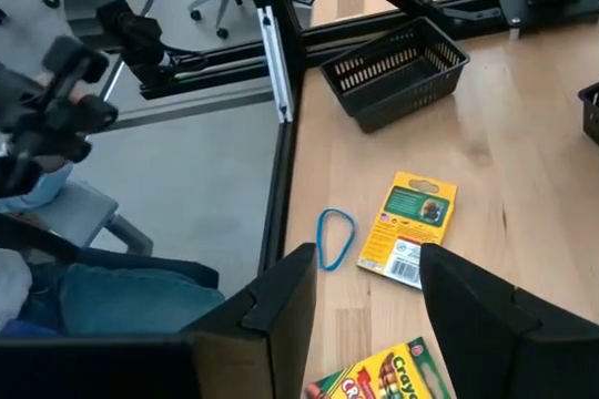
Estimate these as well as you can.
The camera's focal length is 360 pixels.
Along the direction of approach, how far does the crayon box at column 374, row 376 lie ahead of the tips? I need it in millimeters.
137mm

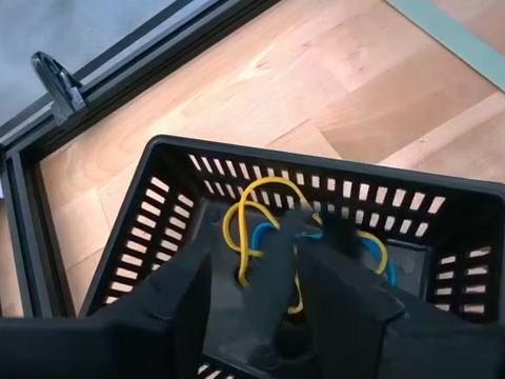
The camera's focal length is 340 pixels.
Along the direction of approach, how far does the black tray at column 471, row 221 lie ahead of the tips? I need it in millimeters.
22mm

